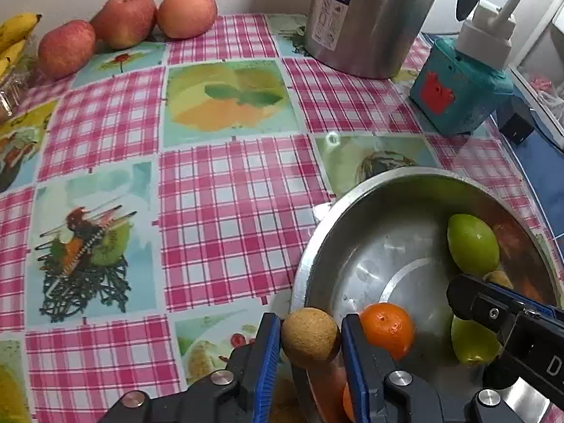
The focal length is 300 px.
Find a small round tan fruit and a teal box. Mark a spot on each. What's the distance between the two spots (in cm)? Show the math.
Small round tan fruit: at (310, 337), depth ≈ 11.7 cm
Teal box: at (459, 96), depth ≈ 23.2 cm
Difference in the image plane ≈ 22.9 cm
Depth difference = 23.2 - 11.7 = 11.5 cm
Straight-line distance = √(difference in the image plane² + depth difference²) = √(22.9² + 11.5²) = 25.6 cm
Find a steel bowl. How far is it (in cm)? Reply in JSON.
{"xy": [331, 212], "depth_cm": 17.6}
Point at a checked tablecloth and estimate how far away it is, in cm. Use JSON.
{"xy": [225, 203], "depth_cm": 20.0}
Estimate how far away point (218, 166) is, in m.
0.21
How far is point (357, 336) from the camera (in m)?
0.11
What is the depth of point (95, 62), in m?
0.24
